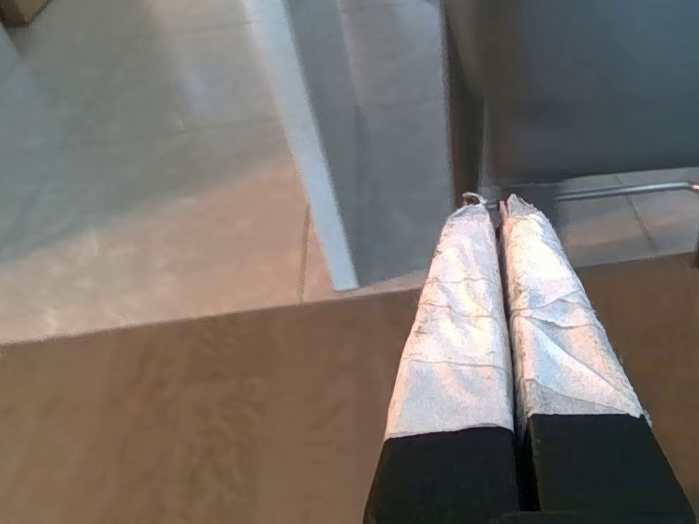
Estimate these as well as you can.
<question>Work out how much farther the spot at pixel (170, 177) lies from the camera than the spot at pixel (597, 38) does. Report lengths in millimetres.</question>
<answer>1113 mm.</answer>
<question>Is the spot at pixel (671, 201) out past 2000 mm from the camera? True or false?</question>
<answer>False.</answer>
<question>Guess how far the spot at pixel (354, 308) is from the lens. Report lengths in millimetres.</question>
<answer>1021 mm.</answer>
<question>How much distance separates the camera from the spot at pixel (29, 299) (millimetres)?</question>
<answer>1175 mm.</answer>
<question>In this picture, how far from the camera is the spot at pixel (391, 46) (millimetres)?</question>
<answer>1669 mm.</answer>
